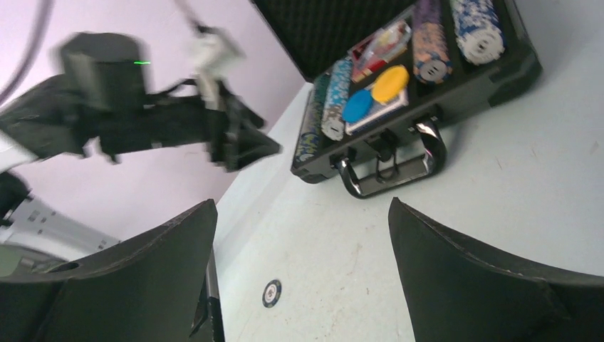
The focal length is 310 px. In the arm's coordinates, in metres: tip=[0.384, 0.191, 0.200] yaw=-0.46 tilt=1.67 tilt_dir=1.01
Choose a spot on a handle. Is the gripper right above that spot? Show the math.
Handle: at (420, 167)
Going straight down, the gripper lands at: (476, 316)
Error right in the picture ≈ 0.011 m (measured in the arm's xy plane; from this camera angle, the point appears left of the landing spot)
Error up in the picture ≈ 0.149 m
Picture right, in the arm's axes = (cos(yaw), sin(yaw)) = (cos(-0.46), sin(-0.46)) = (0.896, -0.444)
Picture up, in the arm's axes = (-sin(yaw), cos(yaw)) = (0.444, 0.896)
Move = error right × picture right + error up × picture up = 0.011 × (0.896, -0.444) + 0.149 × (0.444, 0.896) = (0.076, 0.129) m
New position = tip + move = (0.384, 0.191) + (0.076, 0.129) = (0.460, 0.320) m
Length of the move = √(0.076² + 0.129²) = 0.150 m
Lined up (within 0.02 m)? 0.150 ≥ 0.02, so no
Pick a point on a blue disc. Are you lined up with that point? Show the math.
Blue disc: at (359, 103)
Going straight down, the gripper lands at: (476, 316)
Error right in the picture ≈ -0.017 m
Error up in the picture ≈ 0.263 m
Picture right, in the arm's axes = (cos(yaw), sin(yaw)) = (cos(-0.46), sin(-0.46)) = (0.896, -0.444)
Picture up, in the arm's axes = (-sin(yaw), cos(yaw)) = (0.444, 0.896)
Move = error right × picture right + error up × picture up = -0.017 × (0.896, -0.444) + 0.263 × (0.444, 0.896) = (0.102, 0.243) m
New position = tip + move = (0.384, 0.191) + (0.102, 0.243) = (0.486, 0.434) m
Length of the move = √(0.102² + 0.243²) = 0.264 m
Lined up (within 0.02 m)? 0.264 ≥ 0.02, so no
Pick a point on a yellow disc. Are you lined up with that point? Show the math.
Yellow disc: at (393, 80)
Going straight down, the gripper lands at: (476, 316)
Error right in the picture ≈ 0.035 m (measured in the arm's xy plane; from this camera angle, the point appears left of the landing spot)
Error up in the picture ≈ 0.252 m
Picture right, in the arm's axes = (cos(yaw), sin(yaw)) = (cos(-0.46), sin(-0.46)) = (0.896, -0.444)
Picture up, in the arm's axes = (-sin(yaw), cos(yaw)) = (0.444, 0.896)
Move = error right × picture right + error up × picture up = 0.035 × (0.896, -0.444) + 0.252 × (0.444, 0.896) = (0.143, 0.210) m
New position = tip + move = (0.384, 0.191) + (0.143, 0.210) = (0.527, 0.401) m
Length of the move = √(0.143² + 0.210²) = 0.254 m
Lined up (within 0.02 m)? 0.254 ≥ 0.02, so no
